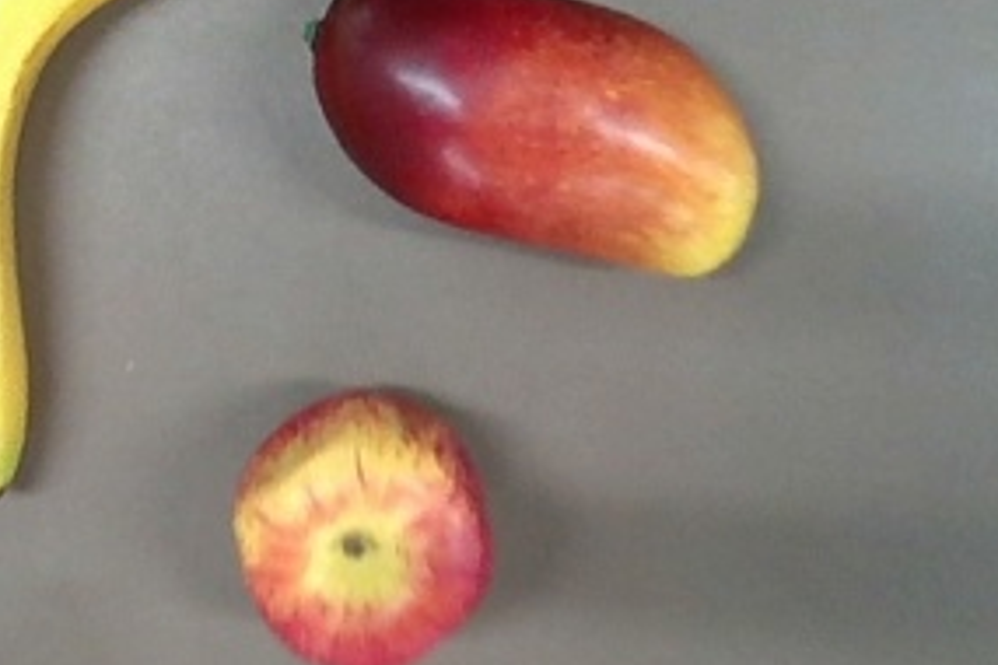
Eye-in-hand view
Across the image, toward the smooth red fruit at column 516, row 110, which way does the apple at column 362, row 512 need to go? Left or right?

right

Is the apple narrow enough to go between the gripper's fingers at their full opening of 4.8 in?

yes

Going by the picture alone, is the apple up or down from the smooth red fruit at column 516, row 110? One word.

down

